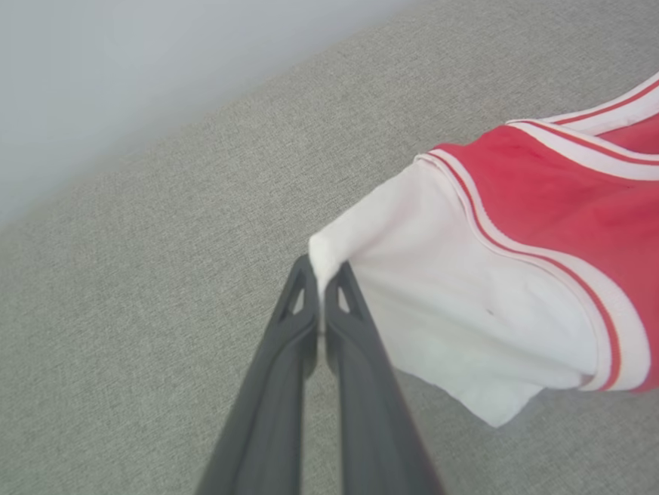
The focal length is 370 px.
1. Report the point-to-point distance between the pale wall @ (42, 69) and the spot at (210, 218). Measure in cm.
26.9
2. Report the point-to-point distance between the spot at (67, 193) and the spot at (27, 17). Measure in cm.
16.5
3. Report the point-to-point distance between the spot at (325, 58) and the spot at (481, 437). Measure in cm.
29.8
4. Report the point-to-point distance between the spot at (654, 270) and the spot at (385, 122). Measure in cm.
17.9
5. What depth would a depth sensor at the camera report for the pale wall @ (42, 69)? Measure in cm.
34.8
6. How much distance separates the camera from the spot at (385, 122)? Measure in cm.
26.0
